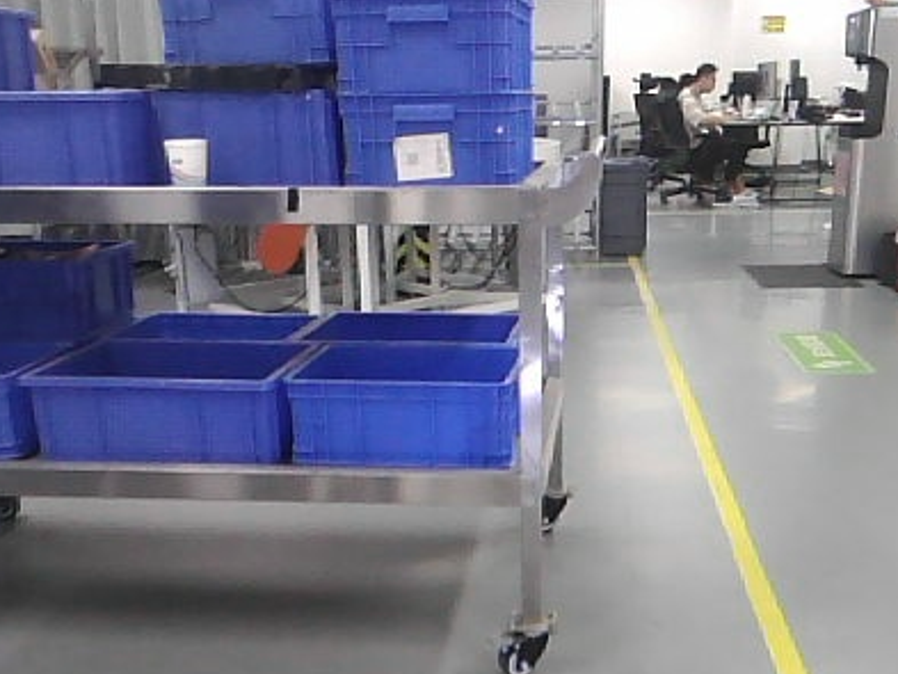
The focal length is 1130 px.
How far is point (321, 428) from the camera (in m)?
2.01
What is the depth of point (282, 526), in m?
2.75
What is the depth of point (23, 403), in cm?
205.5
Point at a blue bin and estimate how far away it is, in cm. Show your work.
Position in the image: (423, 405)
Edge pixels: (291, 405), (517, 405)
Size in the image = 517 - 291 = 226 px
True size ≈ 40.3 cm
Depth = focal length × true size / size in the image = 1130 × 40.3 / 226 = 201.5 cm
